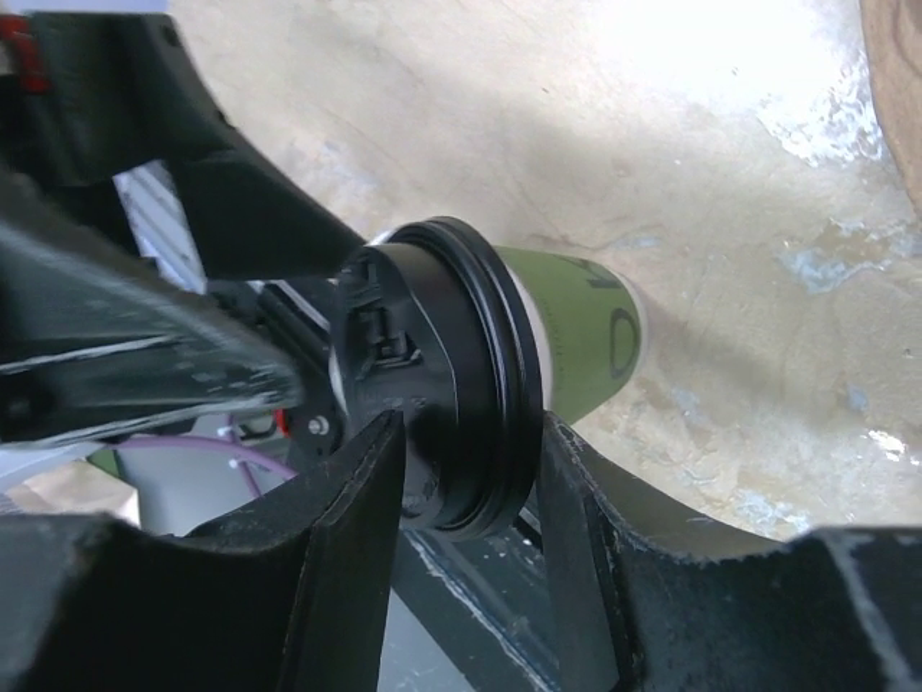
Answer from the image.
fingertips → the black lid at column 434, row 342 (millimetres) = 26
